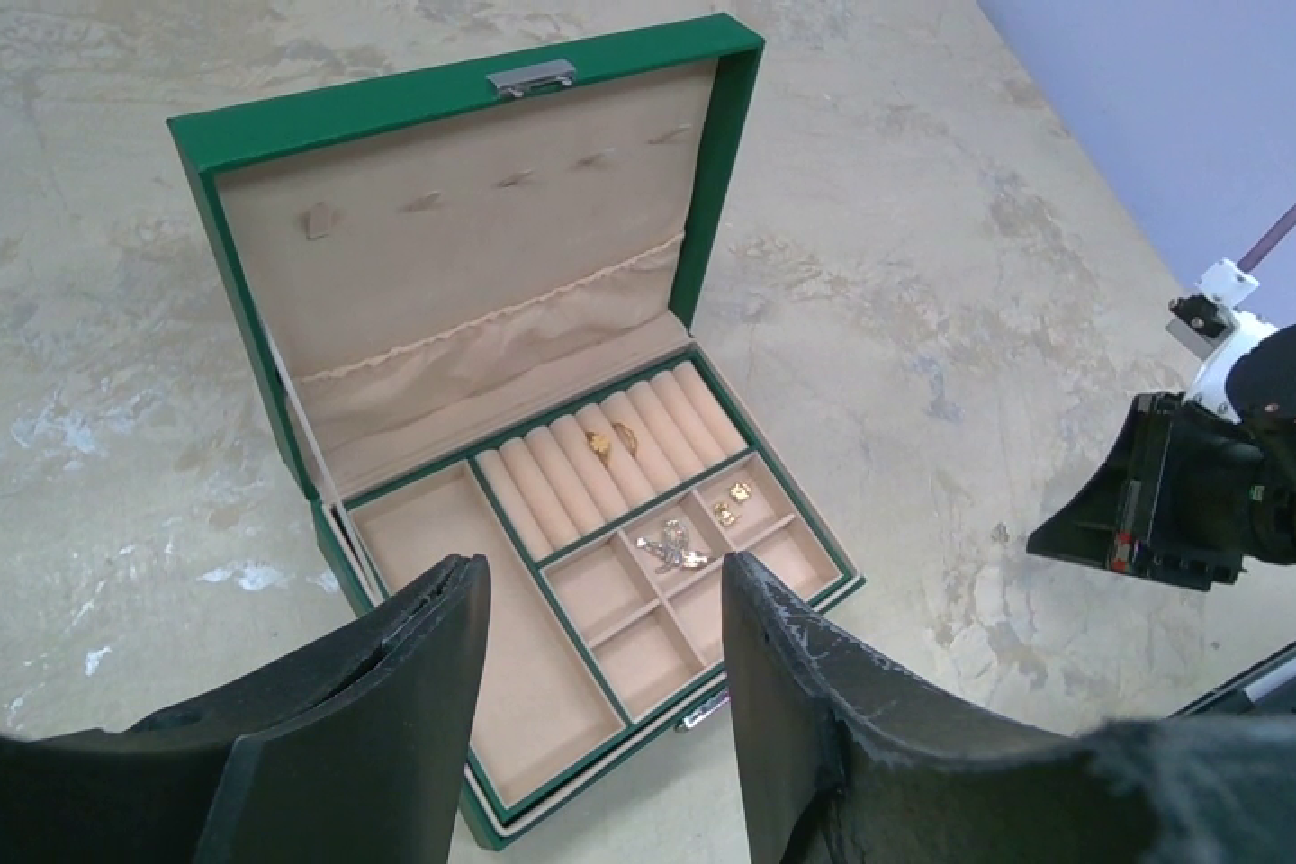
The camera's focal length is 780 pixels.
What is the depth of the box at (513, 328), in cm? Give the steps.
Actual span ~ 28.6 cm
Opposite edges: (462, 63), (601, 775)
Span in pixels = sqrt((601 - 462)**2 + (775 - 63)**2) = 725 px
Depth = focal length * actual span / span in pixels = 780 * 28.6 / 725 = 30.8 cm
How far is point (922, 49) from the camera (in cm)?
77.5
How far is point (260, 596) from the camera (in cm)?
37.7
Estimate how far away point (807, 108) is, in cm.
67.8
